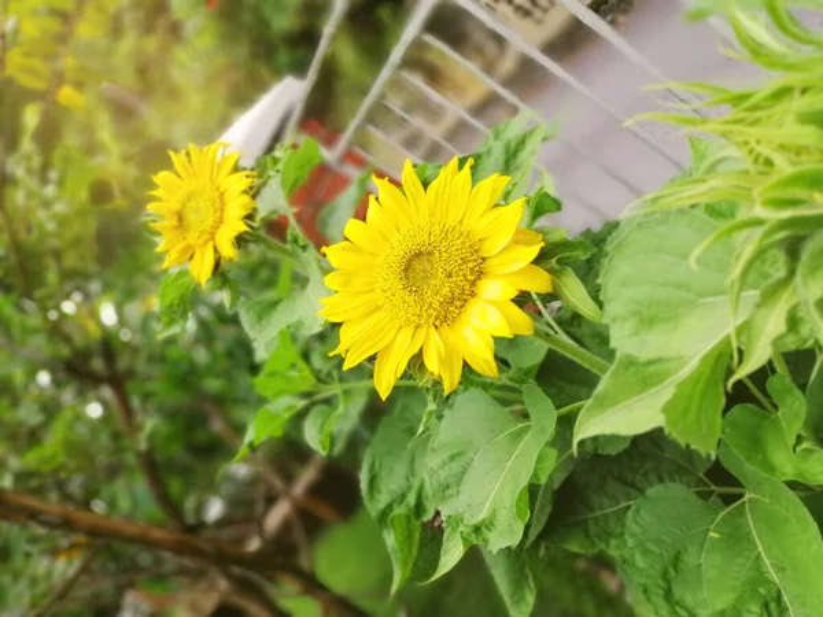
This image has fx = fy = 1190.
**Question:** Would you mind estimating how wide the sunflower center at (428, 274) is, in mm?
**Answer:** The real-world width of the sunflower center at (428, 274) is close to 63mm.

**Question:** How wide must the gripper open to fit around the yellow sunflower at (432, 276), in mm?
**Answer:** The physical width of the yellow sunflower at (432, 276) comes out to 138mm.

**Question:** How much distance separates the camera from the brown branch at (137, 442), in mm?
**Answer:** The depth of the brown branch at (137, 442) is 1176mm.

